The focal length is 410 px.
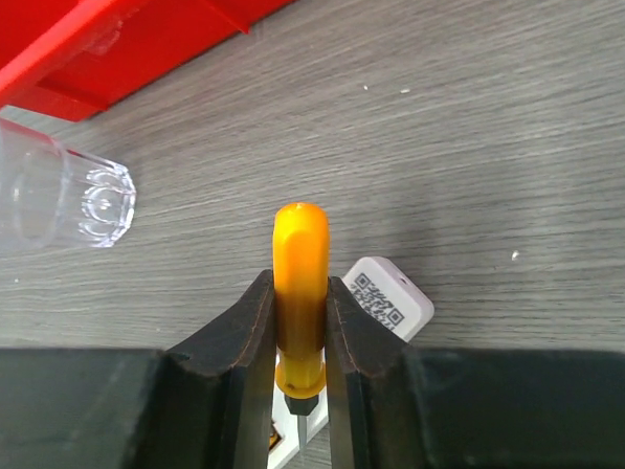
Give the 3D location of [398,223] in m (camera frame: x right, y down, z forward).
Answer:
(0.039, -0.005, 0.188)

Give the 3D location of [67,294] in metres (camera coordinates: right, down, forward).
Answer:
(-0.203, 0.050, 0.334)

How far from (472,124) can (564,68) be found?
0.04 metres

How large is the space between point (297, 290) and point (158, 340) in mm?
188

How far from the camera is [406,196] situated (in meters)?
0.19

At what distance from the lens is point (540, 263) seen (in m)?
0.16

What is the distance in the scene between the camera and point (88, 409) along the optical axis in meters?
0.03

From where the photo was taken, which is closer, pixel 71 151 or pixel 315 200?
pixel 315 200

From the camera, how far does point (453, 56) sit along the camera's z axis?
183mm

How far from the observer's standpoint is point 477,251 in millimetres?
168

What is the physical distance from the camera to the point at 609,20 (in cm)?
15.3

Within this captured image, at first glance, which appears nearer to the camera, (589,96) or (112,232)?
(589,96)

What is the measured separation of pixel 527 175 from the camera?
0.16m

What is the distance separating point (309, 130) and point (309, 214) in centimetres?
12.3

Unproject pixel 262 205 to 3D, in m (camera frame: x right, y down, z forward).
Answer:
(-0.028, -0.016, 0.232)

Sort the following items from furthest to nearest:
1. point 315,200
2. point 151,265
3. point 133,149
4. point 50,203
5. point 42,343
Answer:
1. point 42,343
2. point 133,149
3. point 151,265
4. point 50,203
5. point 315,200

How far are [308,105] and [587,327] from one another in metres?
0.16

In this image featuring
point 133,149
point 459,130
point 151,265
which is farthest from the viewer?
point 133,149

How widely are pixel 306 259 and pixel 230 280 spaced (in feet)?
0.45

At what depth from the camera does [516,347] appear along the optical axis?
6.18 inches

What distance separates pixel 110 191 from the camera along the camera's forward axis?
283 millimetres

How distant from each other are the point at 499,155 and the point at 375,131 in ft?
0.19
